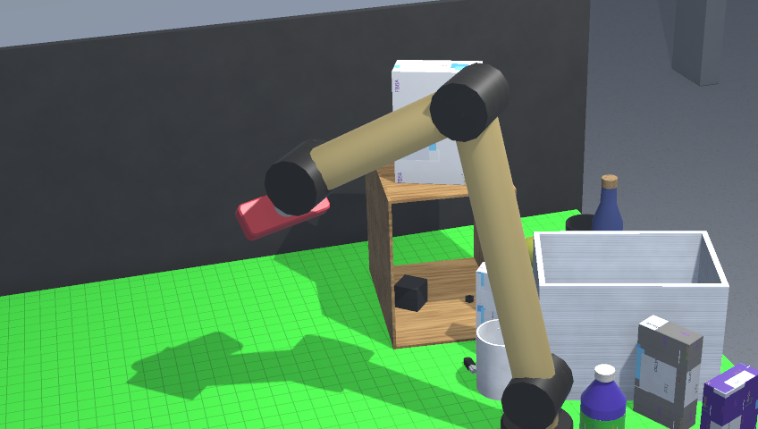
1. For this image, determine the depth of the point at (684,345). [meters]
About 1.85 meters.
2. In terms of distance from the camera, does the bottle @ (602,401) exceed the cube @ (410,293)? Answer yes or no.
No.
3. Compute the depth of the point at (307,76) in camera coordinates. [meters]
About 2.40 meters.
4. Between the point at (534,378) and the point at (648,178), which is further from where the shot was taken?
The point at (648,178).
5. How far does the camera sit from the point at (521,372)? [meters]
About 1.84 meters.
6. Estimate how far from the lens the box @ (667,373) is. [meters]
About 1.90 meters.
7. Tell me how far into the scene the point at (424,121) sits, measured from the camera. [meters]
About 1.71 meters.
